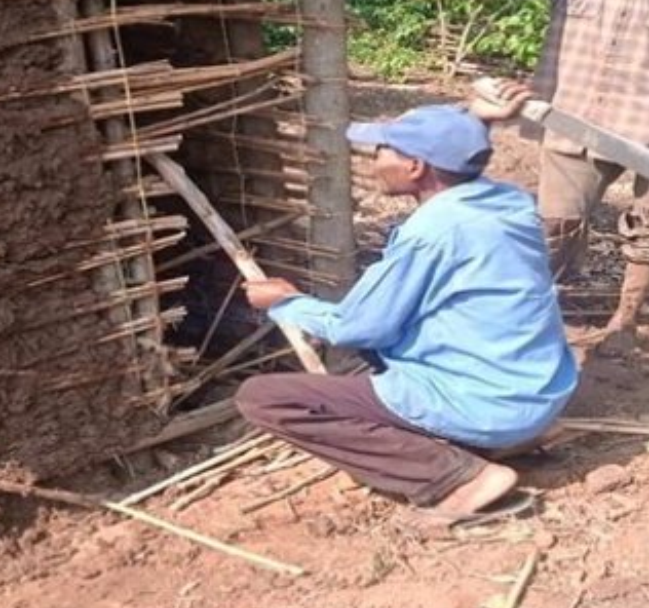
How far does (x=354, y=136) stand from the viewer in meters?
3.64

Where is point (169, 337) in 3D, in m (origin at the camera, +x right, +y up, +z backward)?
(-0.68, -0.15, -5.07)

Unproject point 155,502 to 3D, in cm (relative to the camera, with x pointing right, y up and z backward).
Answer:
(-59, -69, -406)

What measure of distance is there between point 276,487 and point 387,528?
0.51m

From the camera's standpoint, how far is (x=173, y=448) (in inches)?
170

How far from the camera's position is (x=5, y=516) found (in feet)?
12.7

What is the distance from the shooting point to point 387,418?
146 inches

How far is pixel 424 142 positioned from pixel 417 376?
0.76 metres

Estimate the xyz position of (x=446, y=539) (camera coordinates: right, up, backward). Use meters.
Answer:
(0.40, -0.76, -3.70)

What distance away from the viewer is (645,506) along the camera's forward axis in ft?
12.6

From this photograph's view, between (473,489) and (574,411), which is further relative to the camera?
(574,411)

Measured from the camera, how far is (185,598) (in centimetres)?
355

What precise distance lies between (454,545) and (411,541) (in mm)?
143

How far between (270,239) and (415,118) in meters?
1.38

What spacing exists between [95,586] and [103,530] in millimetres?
283

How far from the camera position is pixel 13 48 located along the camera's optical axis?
3.60m

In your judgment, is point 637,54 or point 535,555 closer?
point 535,555

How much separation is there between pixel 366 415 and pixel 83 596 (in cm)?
104

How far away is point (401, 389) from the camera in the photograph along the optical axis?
3.64m

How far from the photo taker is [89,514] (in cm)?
399

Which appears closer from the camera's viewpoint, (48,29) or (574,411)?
(48,29)
